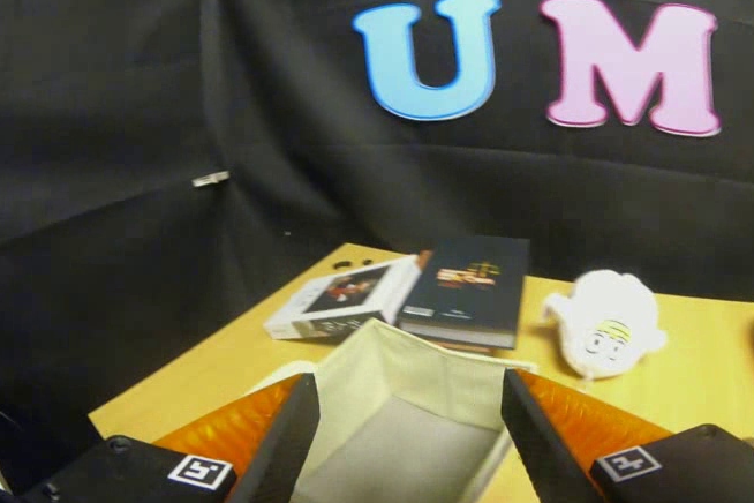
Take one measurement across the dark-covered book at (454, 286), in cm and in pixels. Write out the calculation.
True size ≈ 15.7 cm
Edges: (415, 280), (520, 298)
Size in pixels = √((520 − 415)² + (298 − 280)²) = 107 px
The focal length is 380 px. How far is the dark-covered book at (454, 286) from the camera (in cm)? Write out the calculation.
Depth = focal length × true size ÷ size in pixels = 380 × 15.7 ÷ 107 = 55.8 cm
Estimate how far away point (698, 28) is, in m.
0.47
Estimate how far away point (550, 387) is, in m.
0.12
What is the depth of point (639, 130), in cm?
62.3
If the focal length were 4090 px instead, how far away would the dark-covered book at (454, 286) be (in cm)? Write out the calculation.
Depth = focal length × true size ÷ size in pixels = 4090 × 15.7 ÷ 107 = 600.1 cm
